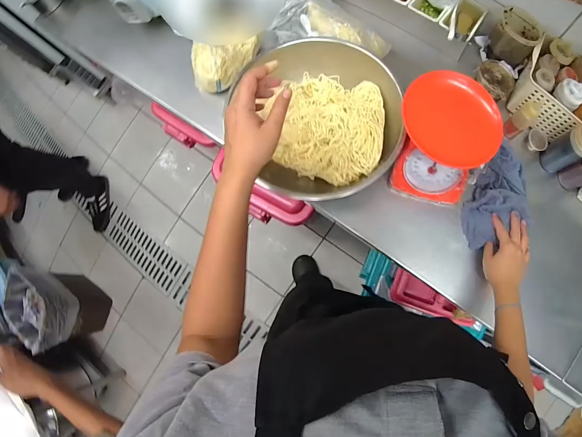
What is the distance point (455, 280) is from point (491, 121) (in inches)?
11.76

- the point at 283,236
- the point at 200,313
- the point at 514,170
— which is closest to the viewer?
the point at 200,313

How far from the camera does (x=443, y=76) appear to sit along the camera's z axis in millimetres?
419

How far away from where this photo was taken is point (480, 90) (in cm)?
42.5

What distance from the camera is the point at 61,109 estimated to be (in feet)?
5.629

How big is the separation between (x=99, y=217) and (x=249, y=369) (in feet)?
5.246

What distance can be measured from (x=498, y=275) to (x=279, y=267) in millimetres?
1009

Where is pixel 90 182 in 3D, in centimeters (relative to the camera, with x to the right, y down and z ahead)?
(-106.2, -19.0, 150.5)

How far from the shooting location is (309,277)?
51.88 inches

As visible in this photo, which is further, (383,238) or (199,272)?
(383,238)

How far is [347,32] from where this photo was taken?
544 mm

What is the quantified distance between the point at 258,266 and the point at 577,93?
51.34 inches

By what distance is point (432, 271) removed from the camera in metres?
0.570

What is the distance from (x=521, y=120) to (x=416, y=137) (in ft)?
0.904

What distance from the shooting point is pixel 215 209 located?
37.8 centimetres

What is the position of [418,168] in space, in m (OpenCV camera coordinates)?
(0.221, -0.089, 0.544)

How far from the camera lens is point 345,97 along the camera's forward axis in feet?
1.907

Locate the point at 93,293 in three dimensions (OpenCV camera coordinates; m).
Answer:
(-1.032, 0.382, 1.463)

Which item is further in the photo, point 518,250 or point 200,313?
point 518,250

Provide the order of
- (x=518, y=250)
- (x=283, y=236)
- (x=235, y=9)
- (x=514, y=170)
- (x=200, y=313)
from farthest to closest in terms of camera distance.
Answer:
(x=283, y=236) → (x=235, y=9) → (x=514, y=170) → (x=518, y=250) → (x=200, y=313)

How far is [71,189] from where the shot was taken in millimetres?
1545

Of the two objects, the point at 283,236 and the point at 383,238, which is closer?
the point at 383,238

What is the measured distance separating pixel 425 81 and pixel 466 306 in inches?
16.38
